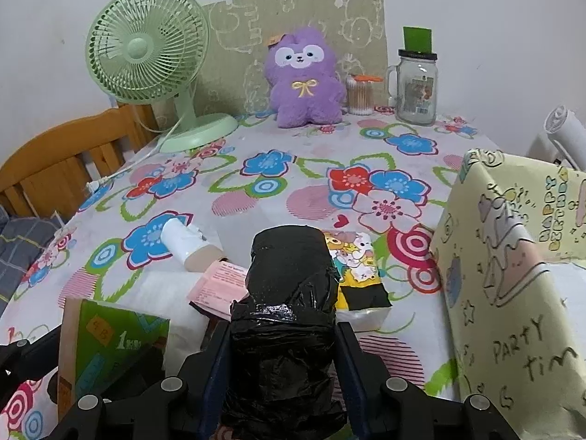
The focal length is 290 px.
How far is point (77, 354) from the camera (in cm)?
9.9
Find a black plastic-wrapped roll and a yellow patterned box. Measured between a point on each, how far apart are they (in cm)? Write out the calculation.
Black plastic-wrapped roll: at (279, 405), depth ≈ 10.0 cm
Yellow patterned box: at (516, 217), depth ≈ 9.0 cm
Offset across the image ≈ 12.4 cm
Depth offset = 10.0 - 9.0 = 1.0 cm
Distance = √(offset across the image² + depth offset²) = √(12.4² + 1.0²) = 12.4 cm
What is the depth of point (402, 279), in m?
0.203
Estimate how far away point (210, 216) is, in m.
0.298
